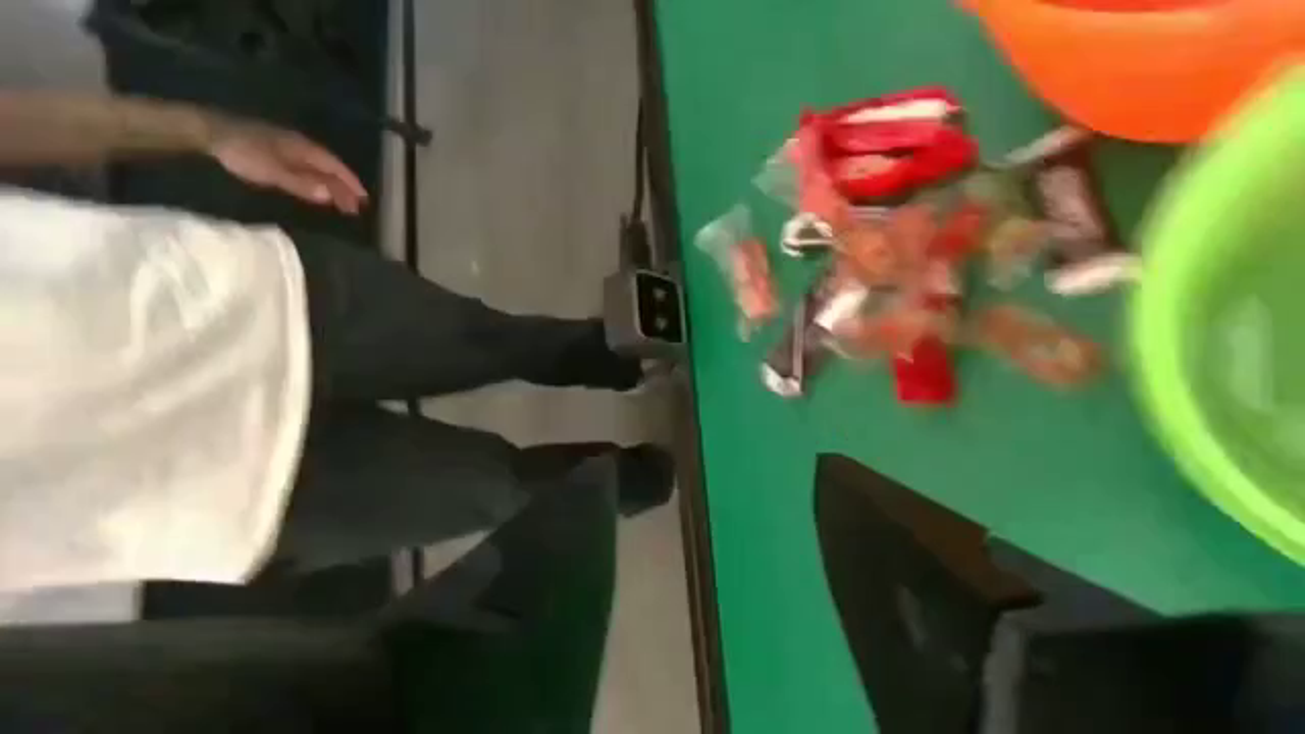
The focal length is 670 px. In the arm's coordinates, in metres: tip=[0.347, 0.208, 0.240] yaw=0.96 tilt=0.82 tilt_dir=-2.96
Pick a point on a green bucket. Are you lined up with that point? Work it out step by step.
Green bucket: at (1244, 347)
Spot straight below the gripper: (1012, 488)
Offset right in the picture ≈ 0.088 m
Offset up in the picture ≈ 0.054 m
Picture right, in the arm's axes = (cos(yaw), sin(yaw)) = (cos(0.96), sin(0.96)) = (0.574, 0.819)
Picture up, in the arm's axes = (-sin(yaw), cos(yaw)) = (-0.819, 0.574)
Move = offset right × picture right + offset up × picture up = 0.088 × (0.574, 0.819) + 0.054 × (-0.819, 0.574) = (0.006, 0.103) m
Target = tip + move = (0.347, 0.208) + (0.006, 0.103) = (0.353, 0.311) m
Length of the move = √(0.006² + 0.103²) = 0.103 m
Lined up (within 0.02 m)? 0.103 ≥ 0.02, so no
